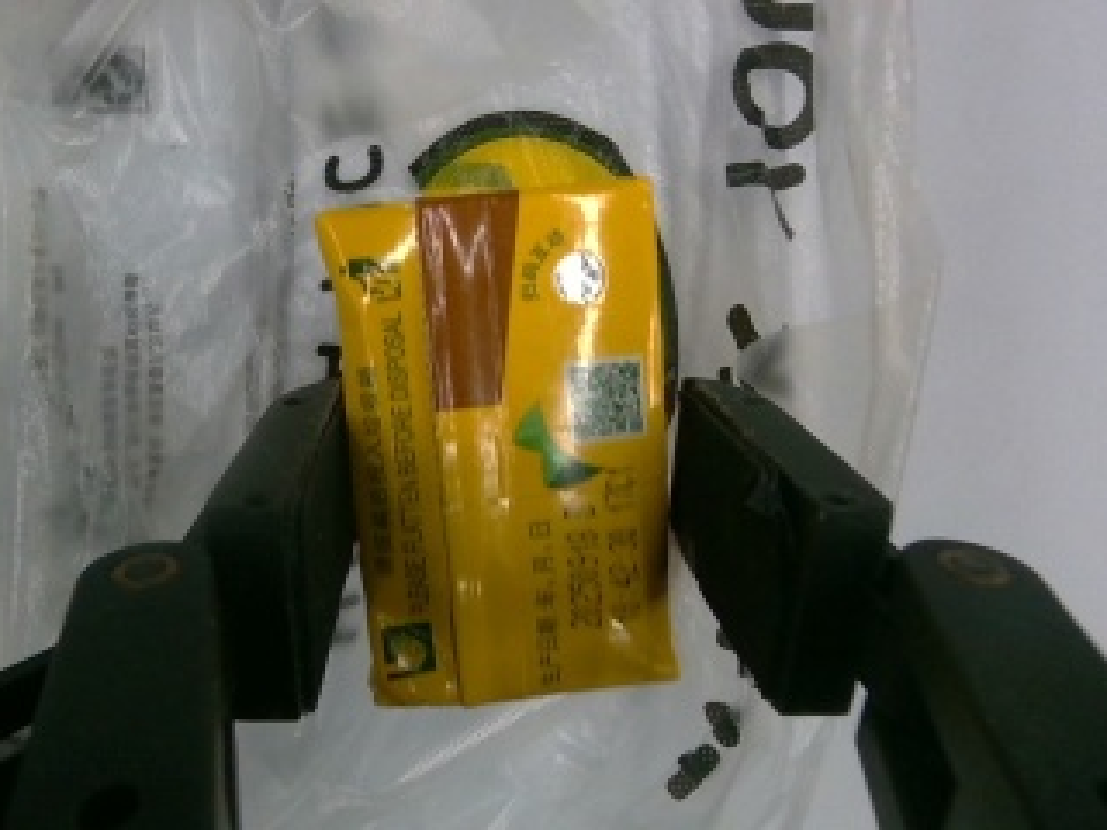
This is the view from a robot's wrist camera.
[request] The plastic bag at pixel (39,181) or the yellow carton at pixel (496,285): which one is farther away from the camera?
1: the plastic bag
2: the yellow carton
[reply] 1
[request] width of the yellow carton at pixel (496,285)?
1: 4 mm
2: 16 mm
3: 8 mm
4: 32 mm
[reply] 4
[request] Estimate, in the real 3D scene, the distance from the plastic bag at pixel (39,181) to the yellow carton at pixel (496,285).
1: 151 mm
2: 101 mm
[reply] 1
